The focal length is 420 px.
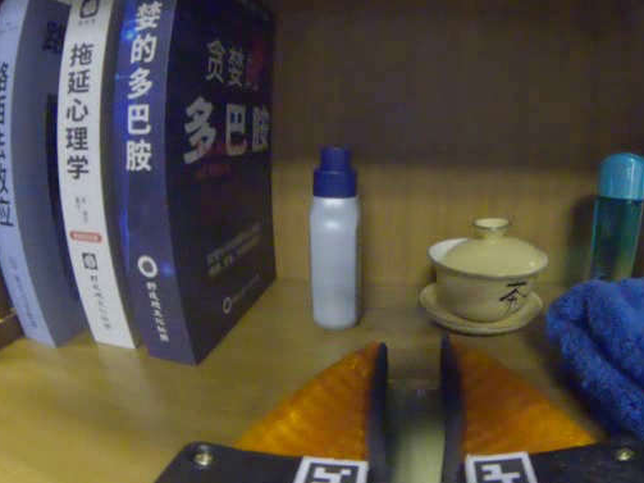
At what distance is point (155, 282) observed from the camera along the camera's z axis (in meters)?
0.234

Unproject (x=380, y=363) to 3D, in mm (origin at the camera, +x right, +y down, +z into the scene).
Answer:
(18, 48, 138)

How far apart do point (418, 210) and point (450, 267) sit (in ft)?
0.375

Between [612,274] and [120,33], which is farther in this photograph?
[612,274]

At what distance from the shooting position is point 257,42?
1.010 feet

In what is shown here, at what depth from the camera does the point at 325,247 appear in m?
0.283

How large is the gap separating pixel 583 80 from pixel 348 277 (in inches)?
11.58

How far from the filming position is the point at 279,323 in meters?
0.317

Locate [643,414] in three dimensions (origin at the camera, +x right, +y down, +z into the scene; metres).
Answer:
(0.125, 0.090, 0.122)

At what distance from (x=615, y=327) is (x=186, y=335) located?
237 millimetres

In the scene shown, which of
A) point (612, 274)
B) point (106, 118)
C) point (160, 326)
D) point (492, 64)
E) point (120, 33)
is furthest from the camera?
point (492, 64)

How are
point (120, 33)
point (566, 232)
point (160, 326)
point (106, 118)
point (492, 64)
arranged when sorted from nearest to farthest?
point (120, 33) < point (106, 118) < point (160, 326) < point (492, 64) < point (566, 232)

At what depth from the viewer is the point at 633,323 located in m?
0.158

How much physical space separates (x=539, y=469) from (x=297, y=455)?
5.0cm

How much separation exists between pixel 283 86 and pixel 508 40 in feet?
0.697

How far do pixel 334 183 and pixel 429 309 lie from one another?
122 millimetres

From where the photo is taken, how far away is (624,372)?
0.486 ft

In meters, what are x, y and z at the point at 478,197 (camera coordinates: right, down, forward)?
(0.139, -0.044, 0.355)

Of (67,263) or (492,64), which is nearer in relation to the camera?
(67,263)

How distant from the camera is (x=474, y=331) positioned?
26.9 cm

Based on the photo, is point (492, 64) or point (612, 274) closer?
point (612, 274)

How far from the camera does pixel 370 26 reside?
1.068 feet

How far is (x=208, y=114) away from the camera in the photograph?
0.250 metres
